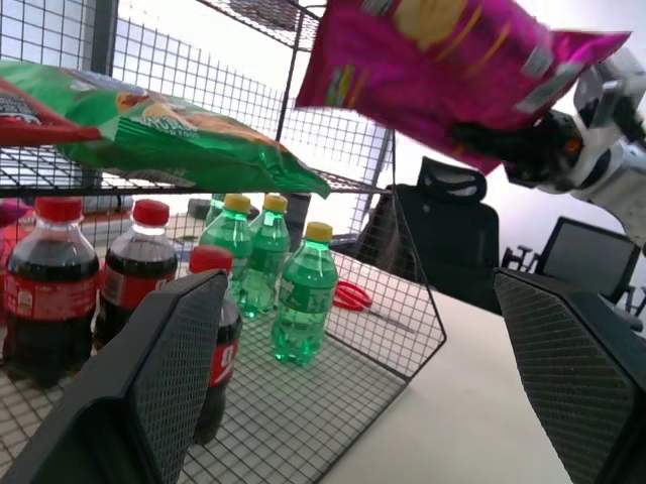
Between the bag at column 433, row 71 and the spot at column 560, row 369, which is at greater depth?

Farther: the bag at column 433, row 71

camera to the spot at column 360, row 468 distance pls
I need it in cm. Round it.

Looks like 32 centimeters.

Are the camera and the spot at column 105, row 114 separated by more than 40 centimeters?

No.

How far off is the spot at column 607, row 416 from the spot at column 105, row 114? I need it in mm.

That's roughly 211 millimeters.

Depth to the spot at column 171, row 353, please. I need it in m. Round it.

Looks like 0.07 meters.

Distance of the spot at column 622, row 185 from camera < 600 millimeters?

Yes.

